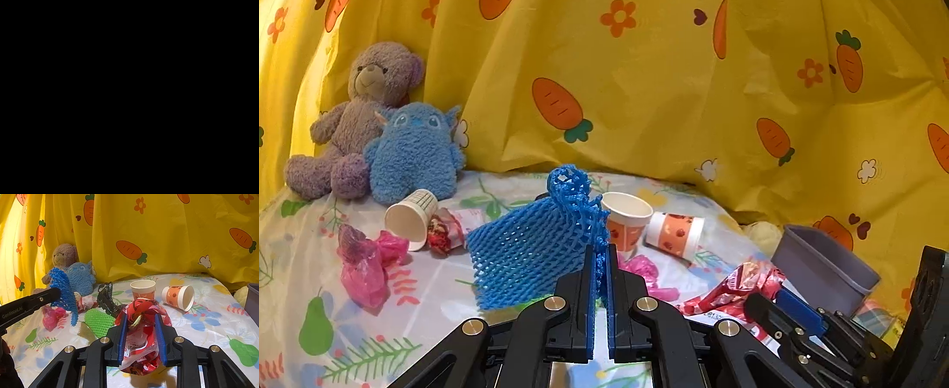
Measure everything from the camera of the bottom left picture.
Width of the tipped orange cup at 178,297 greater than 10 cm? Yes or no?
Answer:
No.
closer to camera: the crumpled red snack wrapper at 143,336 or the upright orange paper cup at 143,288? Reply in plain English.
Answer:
It looks like the crumpled red snack wrapper is nearer.
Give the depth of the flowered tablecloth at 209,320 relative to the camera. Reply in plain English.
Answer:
The camera is 25.8 cm from the flowered tablecloth at 209,320.
